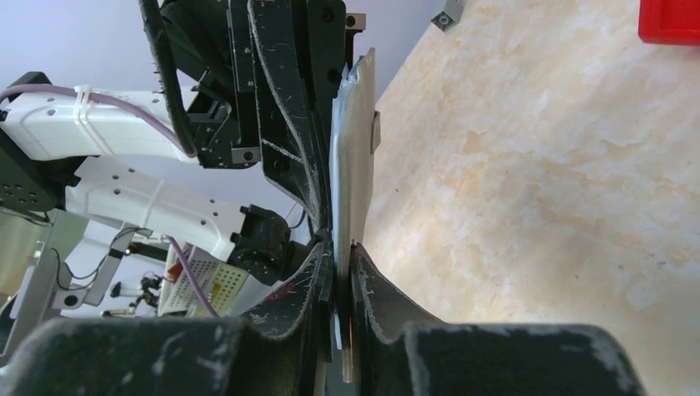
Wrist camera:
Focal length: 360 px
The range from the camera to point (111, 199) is 41cm.
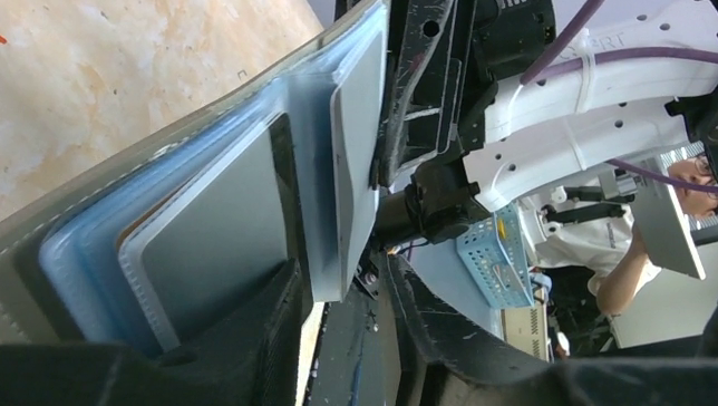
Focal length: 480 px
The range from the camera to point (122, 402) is 3cm.
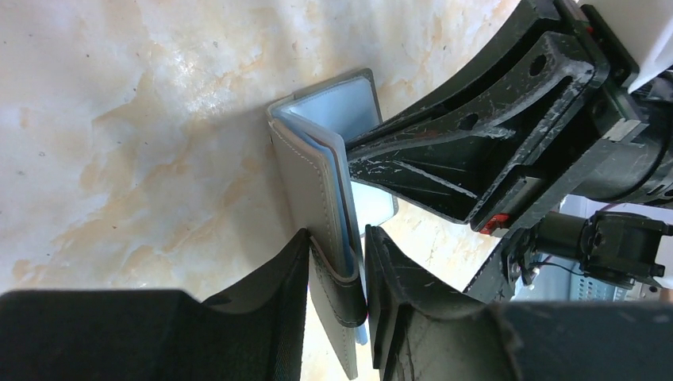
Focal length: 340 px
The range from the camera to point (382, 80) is 23cm.
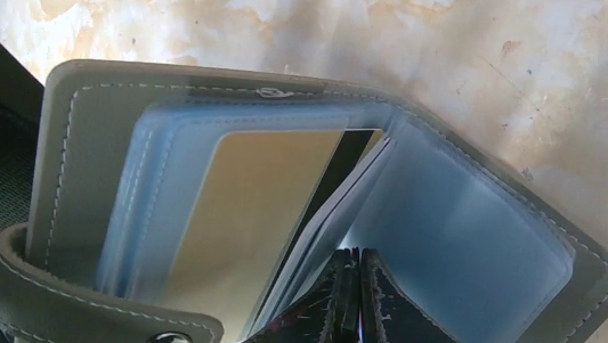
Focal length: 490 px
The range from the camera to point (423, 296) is 13cm.
